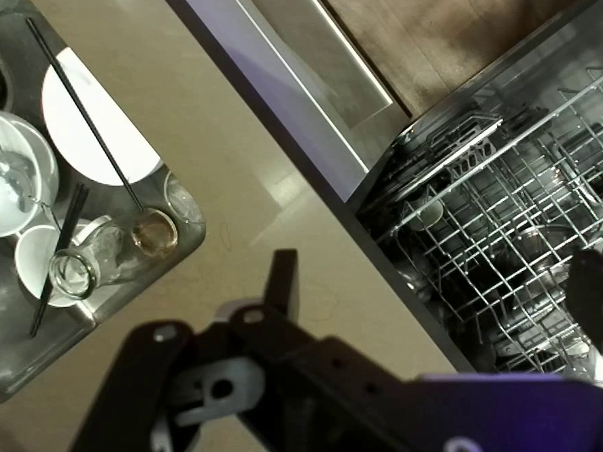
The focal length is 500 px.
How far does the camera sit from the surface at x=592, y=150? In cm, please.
99.3

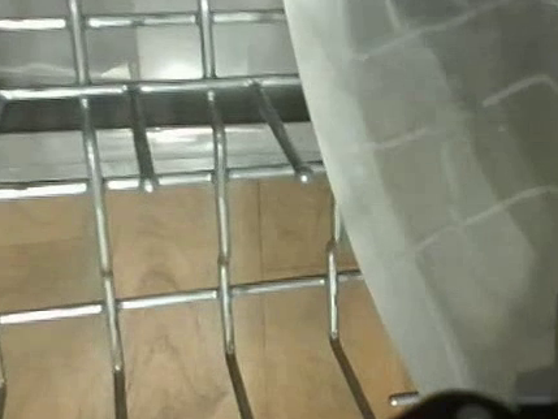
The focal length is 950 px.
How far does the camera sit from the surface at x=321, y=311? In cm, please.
105.4

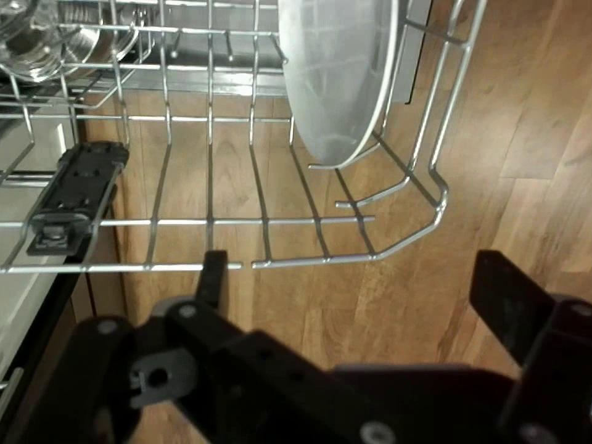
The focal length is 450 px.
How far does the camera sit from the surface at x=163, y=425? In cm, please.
157.5

